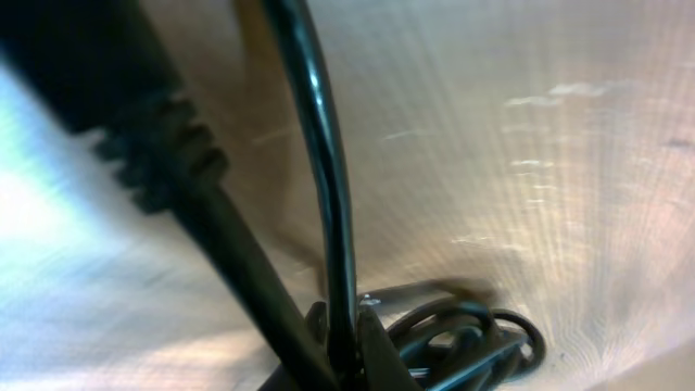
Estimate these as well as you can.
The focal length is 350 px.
distance from camera to point [526, 231]?
A. 17.1cm B. 40.5cm C. 26.3cm D. 11.1cm
Answer: D. 11.1cm
Quick one: depth of point [641, 209]?
A. 12.6cm B. 6.3cm C. 3.2cm
Answer: A. 12.6cm
Say whether point [305, 281] sits closer to the lens than point [134, 227] does.
A. Yes B. No
Answer: B. No
Given point [300, 211] and point [615, 335], return the one closer to the camera.
A. point [300, 211] B. point [615, 335]
Answer: A. point [300, 211]
what's the real distance point [134, 227] to point [615, 335]
A. 37.8cm B. 17.6cm C. 8.2cm D. 3.8cm
Answer: A. 37.8cm
